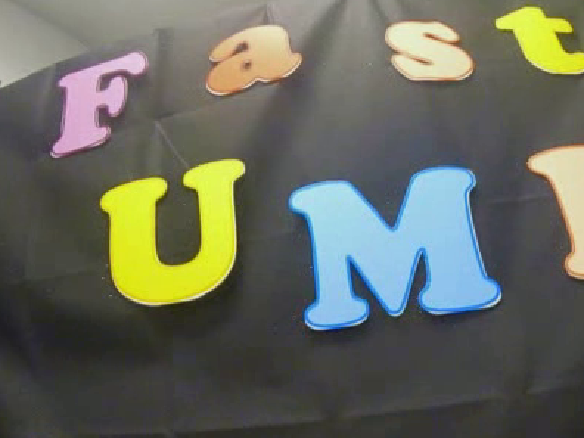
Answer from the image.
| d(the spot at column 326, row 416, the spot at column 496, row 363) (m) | 0.279 |
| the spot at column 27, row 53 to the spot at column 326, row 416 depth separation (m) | 1.258 |
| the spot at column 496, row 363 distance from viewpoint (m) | 0.648 |
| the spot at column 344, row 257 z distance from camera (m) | 0.775 |
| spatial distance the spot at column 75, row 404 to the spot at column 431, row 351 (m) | 0.659 |
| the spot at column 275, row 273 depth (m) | 0.794 |
